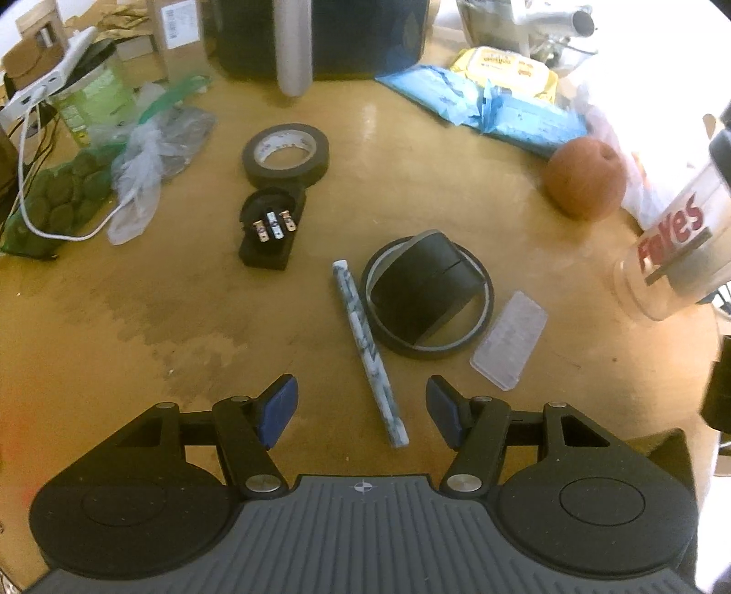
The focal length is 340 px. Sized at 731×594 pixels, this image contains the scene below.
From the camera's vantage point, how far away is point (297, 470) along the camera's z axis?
178 mm

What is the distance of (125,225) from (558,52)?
53.3 centimetres

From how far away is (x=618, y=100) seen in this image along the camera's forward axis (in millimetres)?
227

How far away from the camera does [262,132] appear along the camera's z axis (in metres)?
0.260

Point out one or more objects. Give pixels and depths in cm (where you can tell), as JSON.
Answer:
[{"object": "apple", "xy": [585, 176], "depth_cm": 22.3}, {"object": "wooden table", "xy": [137, 320], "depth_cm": 20.7}, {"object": "clear plastic case", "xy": [510, 341]}, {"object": "marbled pen", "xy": [368, 352], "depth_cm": 19.2}, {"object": "black cylinder", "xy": [423, 286], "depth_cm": 16.8}, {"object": "white cable", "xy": [71, 238]}]

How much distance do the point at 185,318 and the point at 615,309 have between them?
1.099 ft

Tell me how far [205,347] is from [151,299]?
0.203 ft

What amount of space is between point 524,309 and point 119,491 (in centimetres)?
23.8

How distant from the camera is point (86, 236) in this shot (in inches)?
9.16

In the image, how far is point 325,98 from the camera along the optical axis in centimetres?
31.2

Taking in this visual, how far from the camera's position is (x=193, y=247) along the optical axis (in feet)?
0.762

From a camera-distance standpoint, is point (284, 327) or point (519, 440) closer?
point (519, 440)

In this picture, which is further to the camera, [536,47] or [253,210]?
[536,47]

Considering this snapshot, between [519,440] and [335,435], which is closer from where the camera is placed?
[519,440]

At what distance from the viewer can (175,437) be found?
0.075m

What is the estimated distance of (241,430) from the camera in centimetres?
8.4

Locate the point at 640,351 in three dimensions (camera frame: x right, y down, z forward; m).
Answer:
(0.236, 0.039, 0.216)

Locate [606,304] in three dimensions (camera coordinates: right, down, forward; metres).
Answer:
(0.204, -0.001, 0.231)
